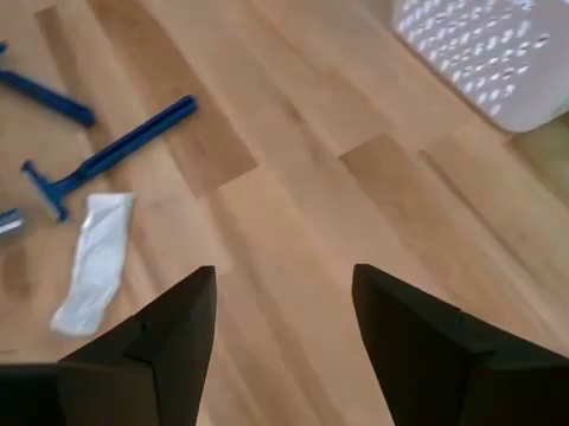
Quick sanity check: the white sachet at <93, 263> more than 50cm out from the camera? no
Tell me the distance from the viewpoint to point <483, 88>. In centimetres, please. 24.3cm
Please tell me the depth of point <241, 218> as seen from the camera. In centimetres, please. 22.2cm
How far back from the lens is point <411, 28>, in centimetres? 26.8cm
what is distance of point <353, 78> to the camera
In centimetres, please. 27.1cm
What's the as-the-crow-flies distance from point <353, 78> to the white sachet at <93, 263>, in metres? 0.207m
